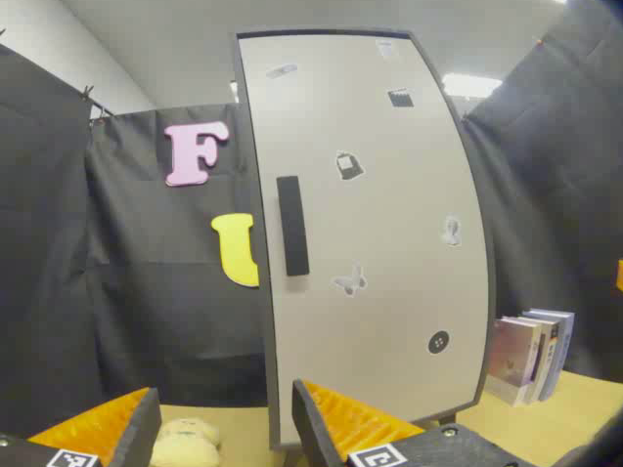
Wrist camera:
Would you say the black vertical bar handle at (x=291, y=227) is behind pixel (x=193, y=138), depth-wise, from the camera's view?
No.

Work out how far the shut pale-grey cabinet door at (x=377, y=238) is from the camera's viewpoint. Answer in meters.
About 0.470 m.

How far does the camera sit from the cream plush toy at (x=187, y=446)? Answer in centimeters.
About 43.0 cm.

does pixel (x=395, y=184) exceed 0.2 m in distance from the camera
Yes.

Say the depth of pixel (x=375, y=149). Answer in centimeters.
About 48.7 cm.

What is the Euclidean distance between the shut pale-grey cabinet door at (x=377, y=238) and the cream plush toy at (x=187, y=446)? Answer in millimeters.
About 545 mm.

